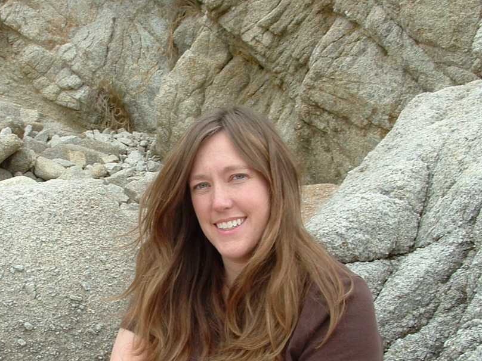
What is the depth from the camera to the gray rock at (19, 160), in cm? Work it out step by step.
Edge pixels: (7, 170), (33, 150)
Real size across the view ≈ 25.8 cm
Size in the image = sqrt((33 - 7)^2 + (170 - 150)^2) = 33 px
Focal length ≈ 730 px
Distance from the camera = focal length * real size / size in the image = 730 * 25.8 / 33 = 570.7 cm
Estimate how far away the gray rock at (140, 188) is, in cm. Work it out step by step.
Edge pixels: (150, 172), (130, 200)
Real size across the view ≈ 24.5 cm
Size in the image = sqrt((150 - 130)^2 + (200 - 172)^2) = 34 px
Distance from the camera = focal length * real size / size in the image = 730 * 24.5 / 34 = 526.0 cm
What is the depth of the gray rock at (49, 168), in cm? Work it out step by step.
Edge pixels: (33, 169), (65, 169)
Real size across the view ≈ 25.0 cm
Size in the image = 65 - 33 = 32 px
Distance from the camera = focal length * real size / size in the image = 730 * 25.0 / 32 = 570.3 cm
